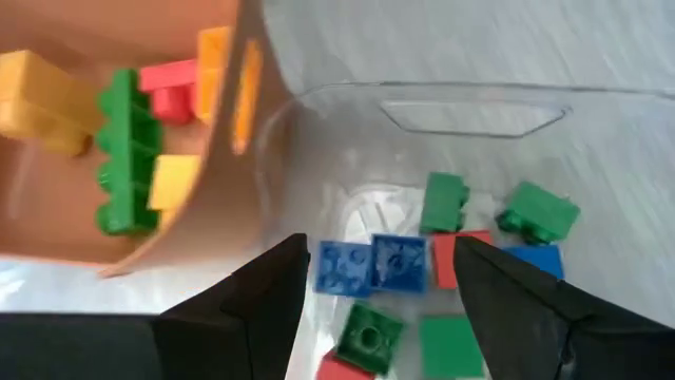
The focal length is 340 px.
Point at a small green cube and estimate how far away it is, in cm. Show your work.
Location: (371, 334)
Endpoints: (344, 329), (395, 348)
Size in pixels = √((395 − 344)² + (348 − 329)²) = 54 px
True size ≈ 3.0 cm
Distance = focal length × true size ÷ size in pixels = 340 × 3.0 ÷ 54 = 18.9 cm
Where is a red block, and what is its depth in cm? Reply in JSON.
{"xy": [444, 239], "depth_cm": 19.4}
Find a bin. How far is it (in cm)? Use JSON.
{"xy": [95, 37], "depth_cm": 27.0}
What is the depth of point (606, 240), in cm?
20.6
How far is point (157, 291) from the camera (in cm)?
25.1
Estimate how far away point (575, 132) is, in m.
0.225
